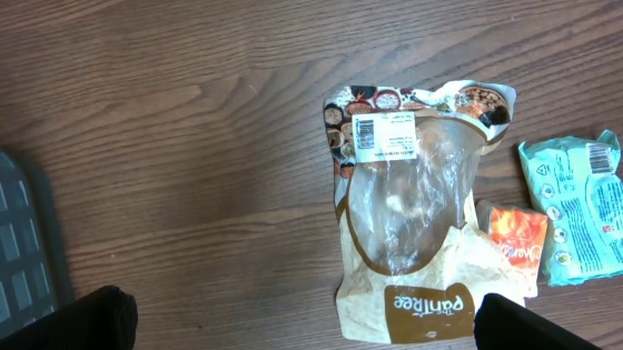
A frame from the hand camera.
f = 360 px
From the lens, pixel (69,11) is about 314 mm away.
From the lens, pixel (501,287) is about 284 mm away.
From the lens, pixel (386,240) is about 300 mm away.
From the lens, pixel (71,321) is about 72 mm away.
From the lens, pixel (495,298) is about 90 mm away.
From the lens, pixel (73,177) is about 322 mm away.
